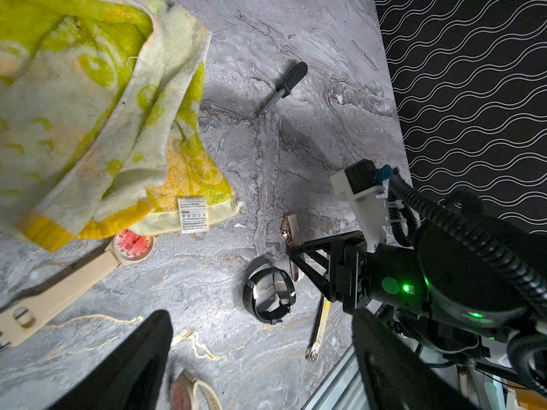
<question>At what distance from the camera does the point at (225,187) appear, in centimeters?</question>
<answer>25.4 cm</answer>
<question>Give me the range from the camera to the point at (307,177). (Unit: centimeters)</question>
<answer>36.8 cm</answer>
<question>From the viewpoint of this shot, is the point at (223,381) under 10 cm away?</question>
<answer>no</answer>
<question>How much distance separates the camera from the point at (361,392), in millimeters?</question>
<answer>406 mm</answer>
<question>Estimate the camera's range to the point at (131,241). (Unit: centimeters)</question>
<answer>18.9 cm</answer>
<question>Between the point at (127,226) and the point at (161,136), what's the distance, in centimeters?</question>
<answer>7.9 cm</answer>
